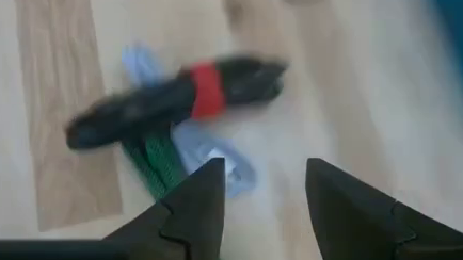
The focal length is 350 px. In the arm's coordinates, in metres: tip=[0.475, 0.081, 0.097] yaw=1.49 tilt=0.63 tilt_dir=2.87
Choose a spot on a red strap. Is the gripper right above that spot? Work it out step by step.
Red strap: pixel (209, 98)
Going straight down, the gripper lands at: (226, 185)
Offset right in the picture ≈ -0.013 m
Offset up in the picture ≈ 0.049 m
Picture right, in the arm's axes = (cos(yaw), sin(yaw)) = (cos(1.49), sin(1.49)) = (0.081, 0.997)
Picture up, in the arm's axes = (-sin(yaw), cos(yaw)) = (-0.997, 0.081)
Move = offset right * picture right + offset up * picture up = -0.013 * (0.081, 0.997) + 0.049 * (-0.997, 0.081) = (-0.050, -0.009) m
Target = tip + move = (0.475, 0.081) + (-0.050, -0.009) = (0.425, 0.072) m
Length of the move = sqrt((-0.050)^2 + (-0.009)^2) = 0.051 m
Lined up (within 0.02 m)? 0.051 >= 0.02, so no
